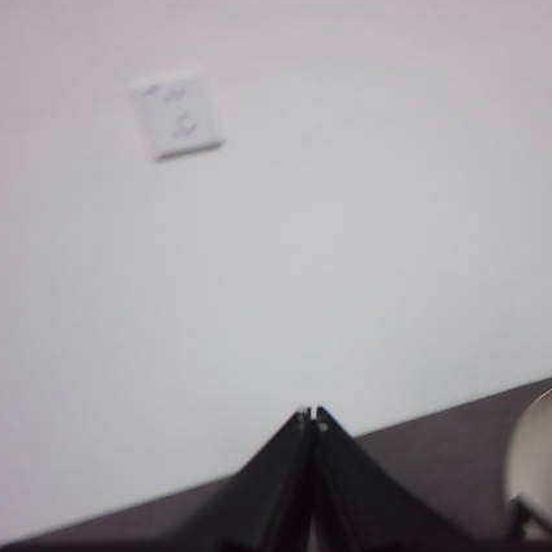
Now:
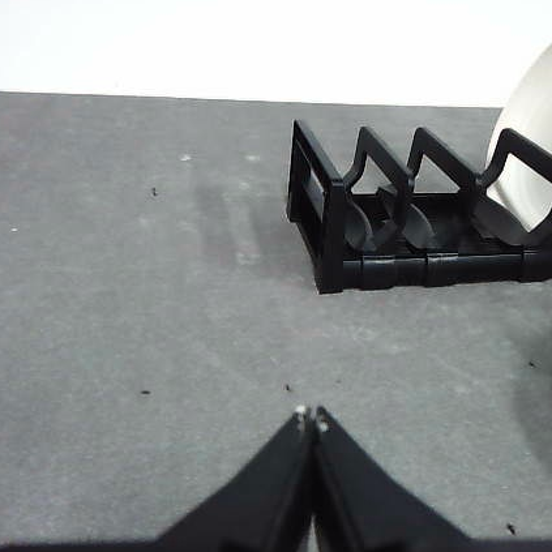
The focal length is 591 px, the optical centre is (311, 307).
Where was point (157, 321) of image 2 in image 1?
out of view
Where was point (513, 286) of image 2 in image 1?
out of view
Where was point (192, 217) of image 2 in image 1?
out of view
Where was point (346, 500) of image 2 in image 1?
on the gripper
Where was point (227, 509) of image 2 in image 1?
on the gripper
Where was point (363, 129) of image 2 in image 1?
hidden
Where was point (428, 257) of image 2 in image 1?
out of view
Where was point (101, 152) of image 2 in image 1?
out of view
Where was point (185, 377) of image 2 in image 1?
out of view
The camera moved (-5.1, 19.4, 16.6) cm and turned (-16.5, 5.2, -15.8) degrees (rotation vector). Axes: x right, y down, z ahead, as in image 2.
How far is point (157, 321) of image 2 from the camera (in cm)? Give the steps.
In image 1: out of view, so can't triangulate
Depth by eye ~ 34.8 cm
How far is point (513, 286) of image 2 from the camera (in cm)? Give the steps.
In image 1: out of view, so can't triangulate
Depth by eye ~ 42.1 cm
